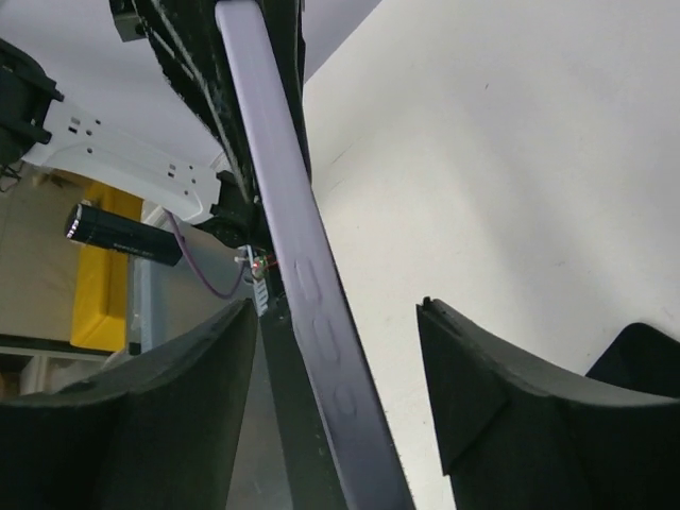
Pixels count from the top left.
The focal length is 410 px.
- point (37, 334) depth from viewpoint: 229.9 centimetres
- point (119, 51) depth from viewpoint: 65.5 centimetres
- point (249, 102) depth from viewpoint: 10.8 centimetres
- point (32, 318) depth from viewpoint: 230.8 centimetres
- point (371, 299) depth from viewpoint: 49.3 centimetres
